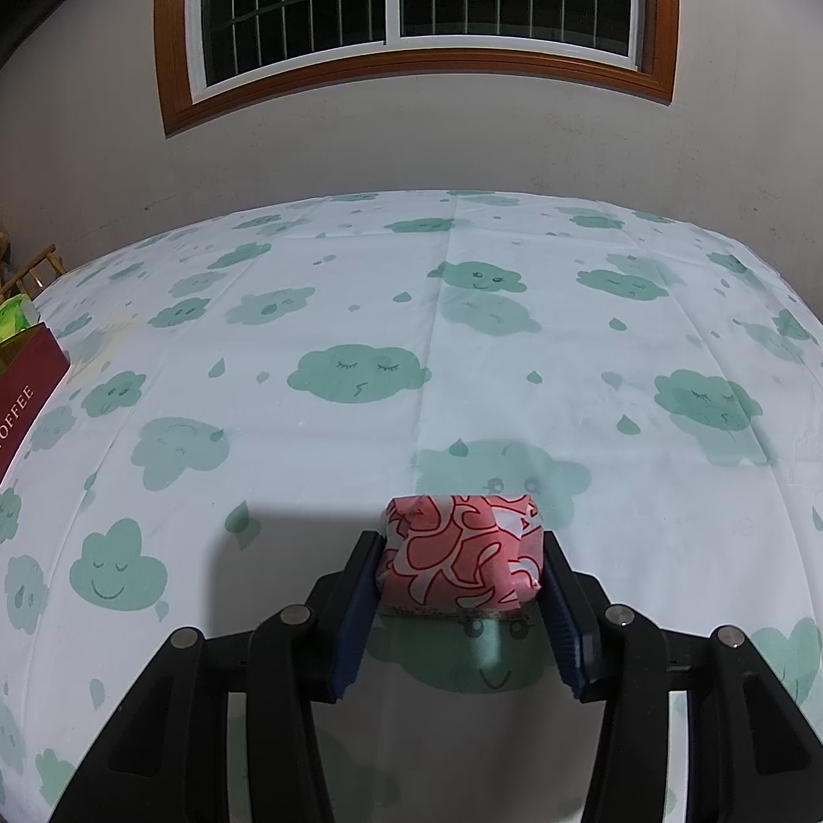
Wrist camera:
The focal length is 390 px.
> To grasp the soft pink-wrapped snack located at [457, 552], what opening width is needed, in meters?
Best guess: 0.043m.
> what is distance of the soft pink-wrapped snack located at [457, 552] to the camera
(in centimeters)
Its depth is about 9.9cm.
